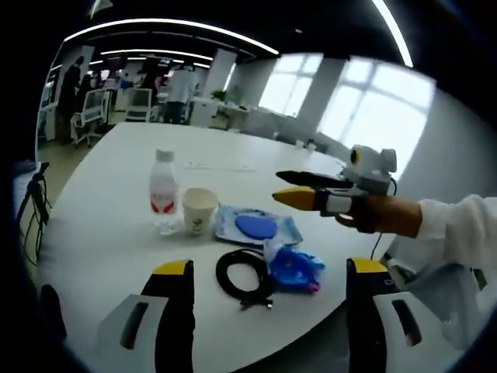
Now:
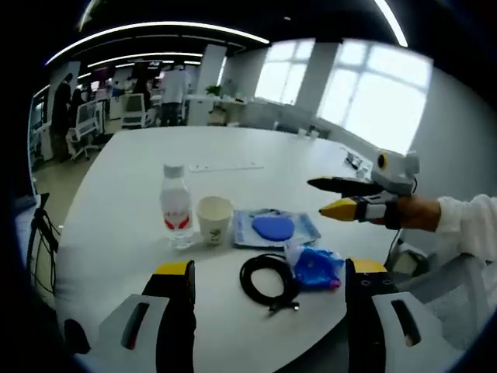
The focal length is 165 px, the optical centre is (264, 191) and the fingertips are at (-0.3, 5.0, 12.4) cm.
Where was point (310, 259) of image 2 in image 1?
[288, 259]
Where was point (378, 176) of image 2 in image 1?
[350, 172]
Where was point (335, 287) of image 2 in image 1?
[314, 290]
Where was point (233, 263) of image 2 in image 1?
[211, 255]
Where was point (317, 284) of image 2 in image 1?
[293, 285]
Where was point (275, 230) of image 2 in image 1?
[257, 229]
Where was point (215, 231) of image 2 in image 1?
[197, 221]
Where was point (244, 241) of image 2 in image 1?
[225, 235]
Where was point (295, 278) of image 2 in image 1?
[270, 275]
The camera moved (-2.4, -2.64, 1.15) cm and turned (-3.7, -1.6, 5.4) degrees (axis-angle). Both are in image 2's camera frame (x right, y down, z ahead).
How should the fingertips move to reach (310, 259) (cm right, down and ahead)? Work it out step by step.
In image 1: (288, 259)
Lens distortion: too large to triangulate
Estimated depth ≈ 29.7 cm
Right of the camera ≈ 9.0 cm
Down from the camera ≈ 13.3 cm
From the fingertips = (right, down, depth) - fingertips = (9.0, 13.3, 29.7) - (-0.3, 5.0, 12.4) = (9.3, 8.3, 17.3) cm
Is that point where the fingertips would close? no
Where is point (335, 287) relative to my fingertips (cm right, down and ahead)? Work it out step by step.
In image 1: (314, 290)
Lens distortion: too large to triangulate
Estimated depth ≈ 28.3 cm
Right of the camera ≈ 15.1 cm
Down from the camera ≈ 20.3 cm
From the fingertips = (right, down, depth) - fingertips = (15.1, 20.3, 28.3) - (-0.3, 5.0, 12.4) = (15.4, 15.3, 15.9) cm
Is that point where the fingertips would close? no
